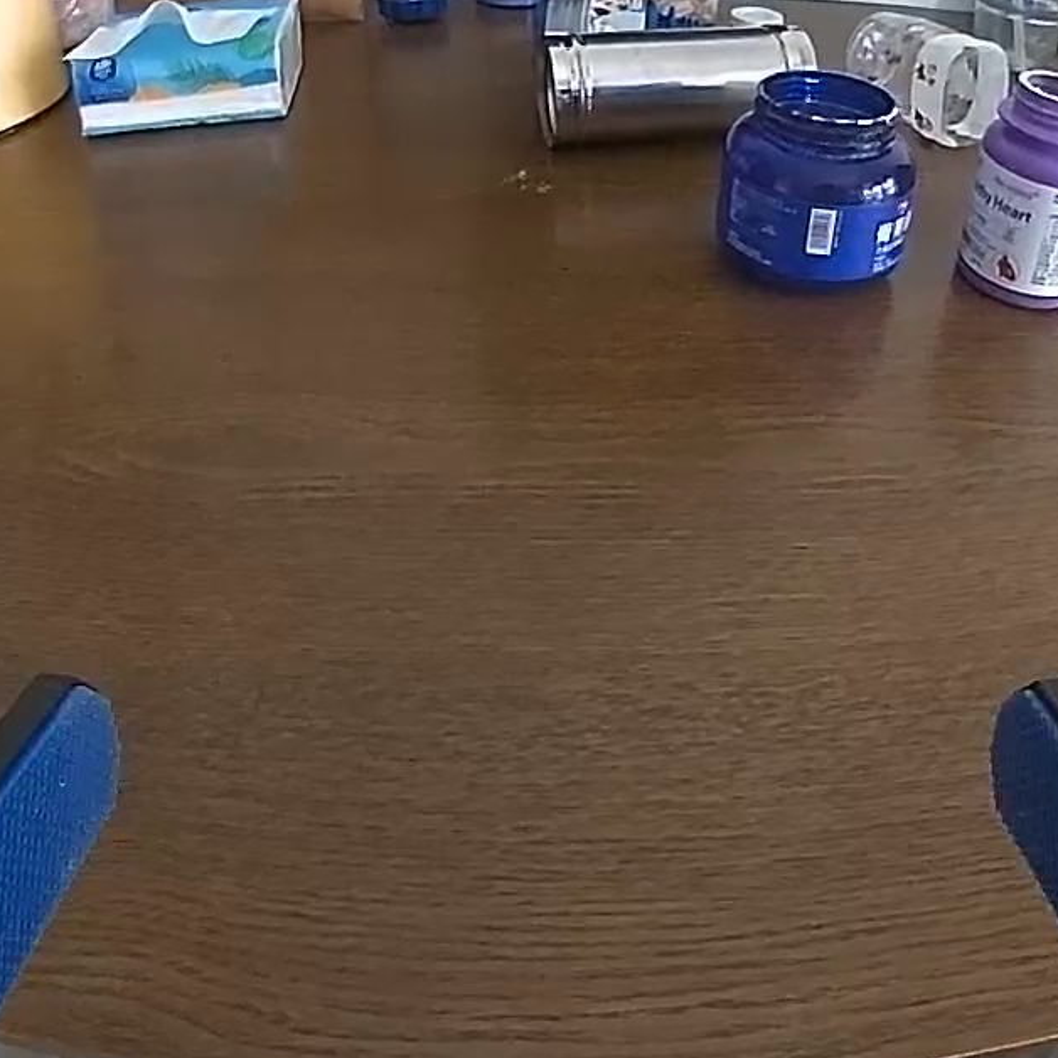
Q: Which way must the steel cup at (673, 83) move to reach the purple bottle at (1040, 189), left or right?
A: right
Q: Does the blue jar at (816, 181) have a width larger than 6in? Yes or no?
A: no
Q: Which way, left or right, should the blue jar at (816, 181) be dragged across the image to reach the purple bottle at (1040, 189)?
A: right
